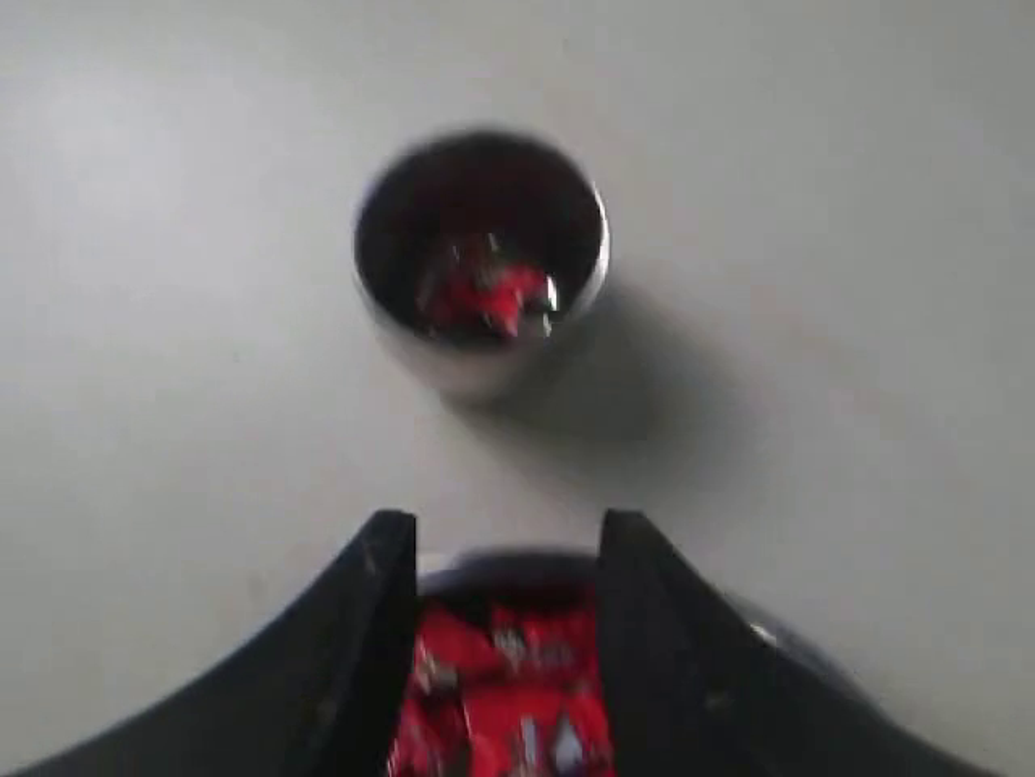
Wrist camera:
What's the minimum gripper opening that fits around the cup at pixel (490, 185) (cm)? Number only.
6.6

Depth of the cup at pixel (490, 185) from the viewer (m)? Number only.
0.226

